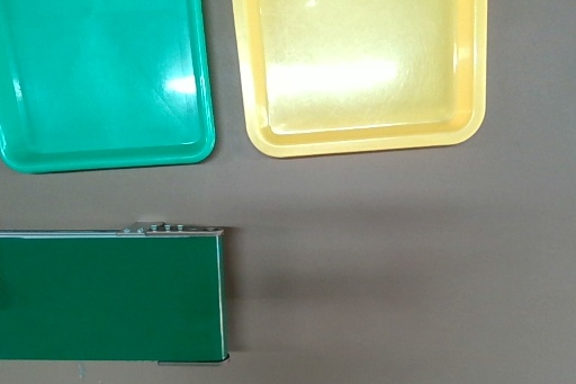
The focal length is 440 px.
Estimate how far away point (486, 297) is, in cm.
55.4
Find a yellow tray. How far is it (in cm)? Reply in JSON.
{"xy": [361, 65], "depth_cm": 49.2}
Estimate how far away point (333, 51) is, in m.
0.49
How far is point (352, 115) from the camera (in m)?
0.51
